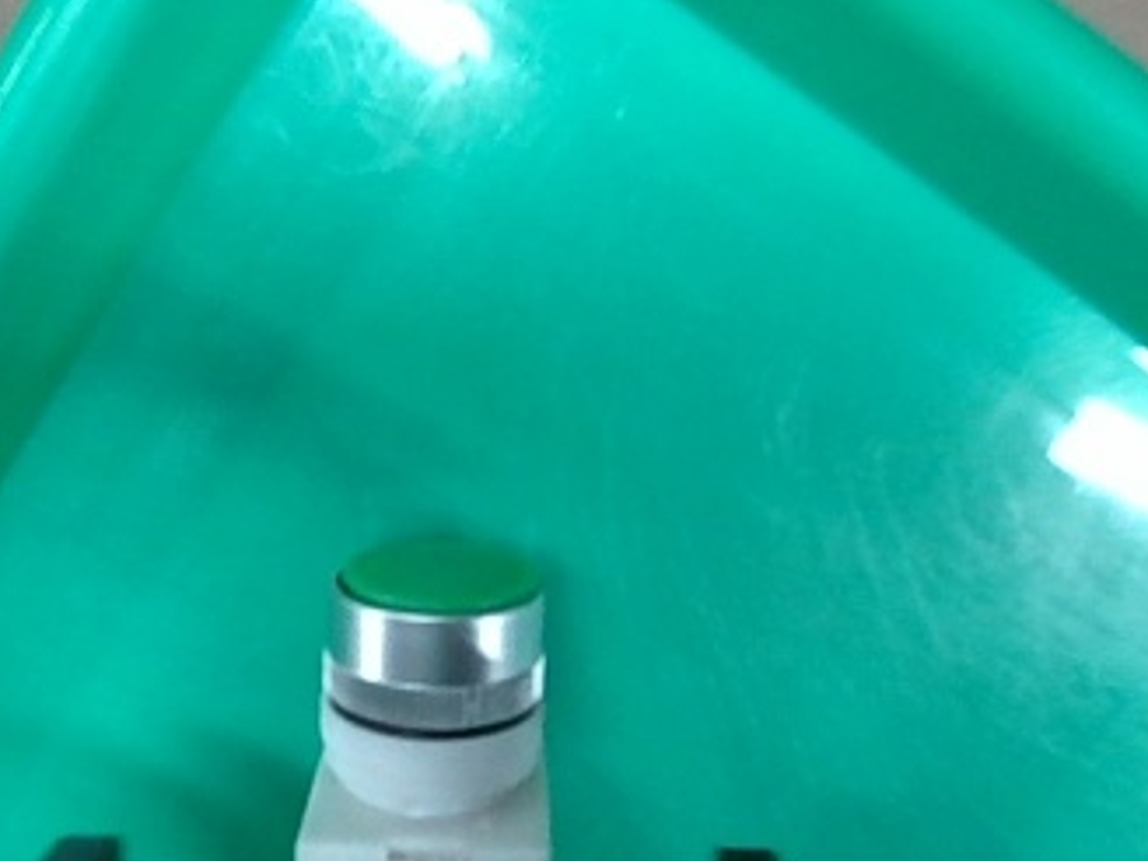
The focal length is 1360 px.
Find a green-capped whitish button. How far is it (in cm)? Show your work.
Pixel: (425, 575)
Edges: (341, 575), (540, 575)
Apparent size = 540 − 341 = 199 px
Physical size ≈ 2.6 cm
Distance = focal length × physical size ÷ apparent size = 1360 × 2.6 ÷ 199 = 17.8 cm
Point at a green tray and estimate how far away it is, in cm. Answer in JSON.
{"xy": [495, 138], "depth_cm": 17.4}
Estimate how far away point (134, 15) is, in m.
0.151
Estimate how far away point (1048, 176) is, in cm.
16.3
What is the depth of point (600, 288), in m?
0.178
